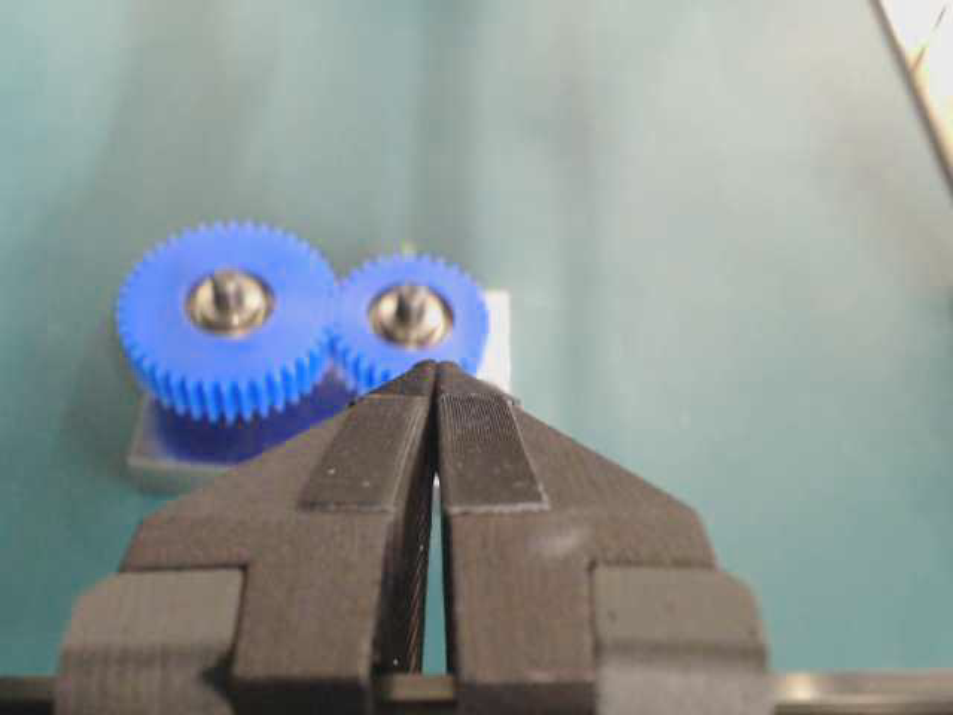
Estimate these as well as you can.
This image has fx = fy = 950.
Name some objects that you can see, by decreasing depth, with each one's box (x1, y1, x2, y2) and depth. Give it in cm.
- metal base plate: [127, 290, 511, 495]; 36.2 cm
- blue plastic gear: [331, 255, 488, 393]; 34.1 cm
- blue plastic gear: [116, 222, 337, 423]; 33.2 cm

